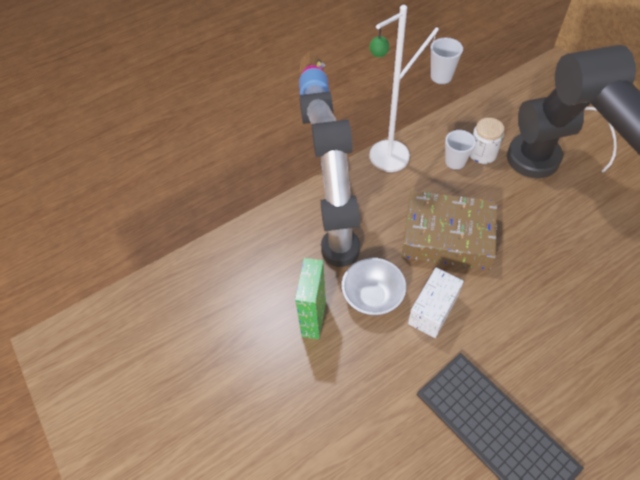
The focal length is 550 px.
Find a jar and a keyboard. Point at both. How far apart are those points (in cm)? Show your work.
Jar: at (487, 140), depth ≈ 137.5 cm
Keyboard: at (495, 426), depth ≈ 106.8 cm
Difference across the image ≈ 61.2 cm
Depth difference = 137.5 − 106.8 = 30.7 cm
Total distance = √(difference across the image² + depth difference²) = √(61.2² + 30.7²) = 68.5 cm
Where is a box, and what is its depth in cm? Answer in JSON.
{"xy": [311, 298], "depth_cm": 105.2}
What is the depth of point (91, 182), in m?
2.371
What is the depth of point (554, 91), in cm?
121.9
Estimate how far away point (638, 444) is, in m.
1.053
